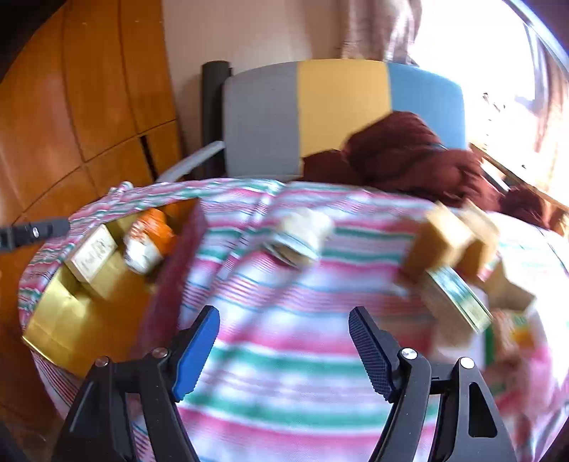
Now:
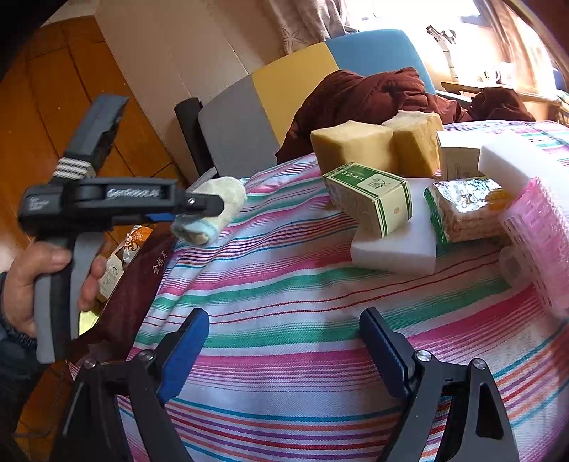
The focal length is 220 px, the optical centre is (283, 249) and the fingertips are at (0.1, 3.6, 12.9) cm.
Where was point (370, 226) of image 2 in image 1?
[452, 336]
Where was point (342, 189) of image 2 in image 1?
[445, 299]
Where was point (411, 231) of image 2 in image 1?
[472, 343]
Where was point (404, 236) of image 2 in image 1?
[467, 346]
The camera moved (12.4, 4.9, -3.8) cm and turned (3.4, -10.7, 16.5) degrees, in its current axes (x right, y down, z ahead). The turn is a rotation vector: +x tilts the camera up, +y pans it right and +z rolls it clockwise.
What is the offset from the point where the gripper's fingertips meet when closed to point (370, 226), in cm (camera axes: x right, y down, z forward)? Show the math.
In image 1: (452, 336)
Lens distortion: too large to triangulate
Depth ≈ 13.8 cm
Right of the camera ≈ 5.8 cm
Down from the camera ≈ -1.6 cm
Offset = (right, down, depth) − fingertips = (5.8, -1.6, 13.8) − (0.1, 3.6, 12.9) = (5.7, -5.2, 0.9) cm
Between the fingers? no
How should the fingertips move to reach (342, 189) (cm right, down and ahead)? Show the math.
In image 1: (445, 299)
Lens distortion: too large to triangulate
Depth ≈ 14.9 cm
Right of the camera ≈ 4.2 cm
Down from the camera ≈ -4.3 cm
Offset = (right, down, depth) − fingertips = (4.2, -4.3, 14.9) − (0.1, 3.6, 12.9) = (4.1, -7.9, 2.0) cm
Between the fingers? no
